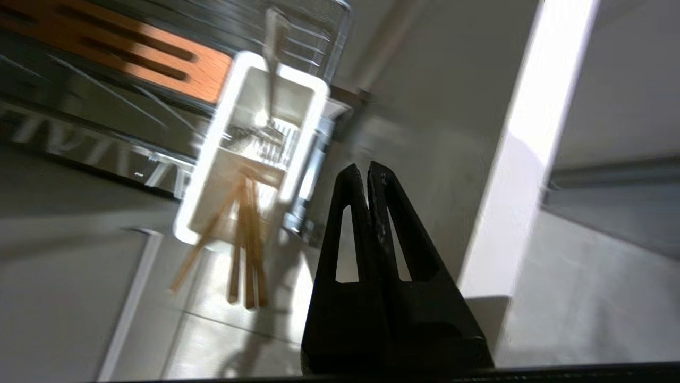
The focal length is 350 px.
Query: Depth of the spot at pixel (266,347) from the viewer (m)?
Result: approximately 0.843 m
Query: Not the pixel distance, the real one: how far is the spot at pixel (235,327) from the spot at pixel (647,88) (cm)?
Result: approximately 88.4 cm
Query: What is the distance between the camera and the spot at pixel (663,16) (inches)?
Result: approximately 13.6 in
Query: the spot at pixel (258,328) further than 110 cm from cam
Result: no
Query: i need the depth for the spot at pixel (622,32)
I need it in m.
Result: approximately 0.377 m
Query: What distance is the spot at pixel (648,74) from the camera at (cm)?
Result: approximately 43.6 cm
